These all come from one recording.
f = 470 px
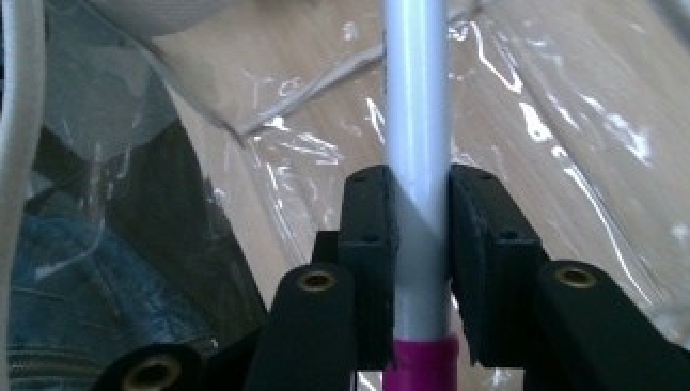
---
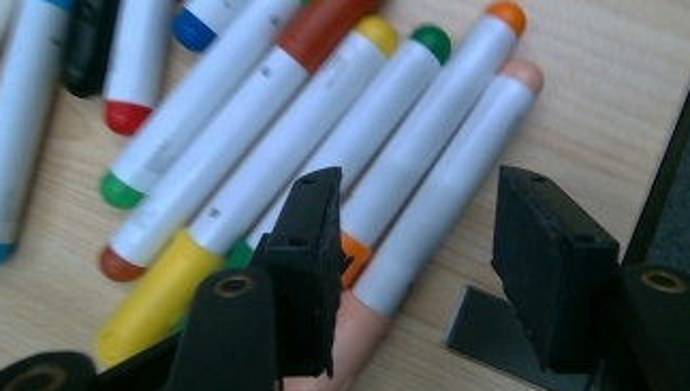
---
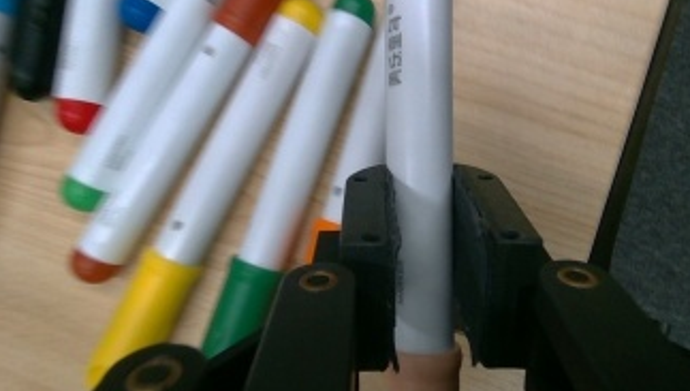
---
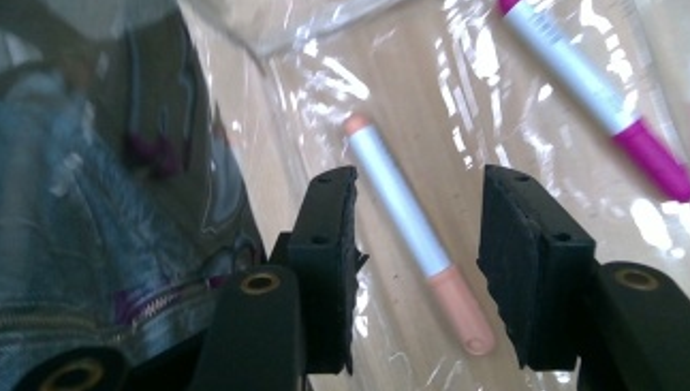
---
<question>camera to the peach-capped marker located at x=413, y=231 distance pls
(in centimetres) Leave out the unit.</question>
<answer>23.1</answer>
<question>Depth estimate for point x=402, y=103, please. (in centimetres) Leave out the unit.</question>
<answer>24.1</answer>
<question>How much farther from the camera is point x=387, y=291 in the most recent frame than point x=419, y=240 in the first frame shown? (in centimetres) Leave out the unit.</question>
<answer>14.2</answer>
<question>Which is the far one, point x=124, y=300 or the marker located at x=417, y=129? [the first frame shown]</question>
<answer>point x=124, y=300</answer>
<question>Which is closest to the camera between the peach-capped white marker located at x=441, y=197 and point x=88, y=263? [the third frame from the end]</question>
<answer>peach-capped white marker located at x=441, y=197</answer>
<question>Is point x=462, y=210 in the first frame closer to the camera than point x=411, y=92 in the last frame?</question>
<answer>yes</answer>
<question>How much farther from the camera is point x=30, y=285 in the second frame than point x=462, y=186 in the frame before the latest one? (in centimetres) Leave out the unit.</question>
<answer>7.8</answer>
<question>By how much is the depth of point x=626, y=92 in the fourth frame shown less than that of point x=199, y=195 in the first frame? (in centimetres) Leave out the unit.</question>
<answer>14.3</answer>
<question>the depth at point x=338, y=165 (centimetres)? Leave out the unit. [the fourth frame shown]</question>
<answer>24.7</answer>
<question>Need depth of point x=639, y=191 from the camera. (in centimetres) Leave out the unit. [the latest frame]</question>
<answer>22.3</answer>
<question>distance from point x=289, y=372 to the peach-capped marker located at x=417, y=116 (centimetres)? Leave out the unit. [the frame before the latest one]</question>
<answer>5.6</answer>
